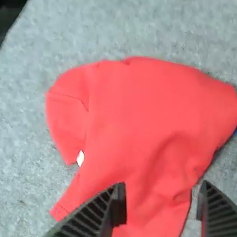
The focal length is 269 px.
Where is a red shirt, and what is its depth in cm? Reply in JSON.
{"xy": [142, 132], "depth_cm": 26.5}
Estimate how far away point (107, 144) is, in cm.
27.1
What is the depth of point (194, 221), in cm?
29.5
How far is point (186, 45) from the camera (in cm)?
33.7
